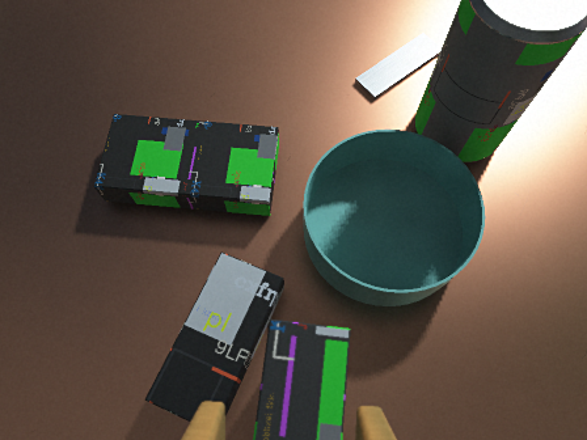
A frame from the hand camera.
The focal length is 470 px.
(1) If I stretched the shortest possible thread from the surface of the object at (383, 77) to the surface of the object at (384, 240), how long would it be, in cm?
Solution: 5.4cm
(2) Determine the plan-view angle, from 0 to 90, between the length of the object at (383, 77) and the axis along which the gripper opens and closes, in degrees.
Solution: 40 degrees
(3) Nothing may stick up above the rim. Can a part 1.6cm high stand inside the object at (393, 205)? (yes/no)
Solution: yes
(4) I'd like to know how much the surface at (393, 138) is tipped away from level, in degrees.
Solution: 88 degrees
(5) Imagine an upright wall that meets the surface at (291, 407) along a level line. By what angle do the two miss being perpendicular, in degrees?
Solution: 0 degrees
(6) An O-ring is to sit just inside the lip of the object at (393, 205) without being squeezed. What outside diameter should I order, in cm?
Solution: 10.9cm
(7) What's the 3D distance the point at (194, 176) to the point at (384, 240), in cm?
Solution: 13.6cm
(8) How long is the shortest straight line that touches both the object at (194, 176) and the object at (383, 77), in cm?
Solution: 8.3cm
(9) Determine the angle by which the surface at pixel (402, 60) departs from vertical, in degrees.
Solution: 90 degrees
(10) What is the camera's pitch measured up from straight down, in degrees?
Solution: 24 degrees
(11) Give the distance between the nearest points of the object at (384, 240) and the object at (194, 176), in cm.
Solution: 2.3cm
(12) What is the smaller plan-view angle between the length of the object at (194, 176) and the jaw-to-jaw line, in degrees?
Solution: 4 degrees
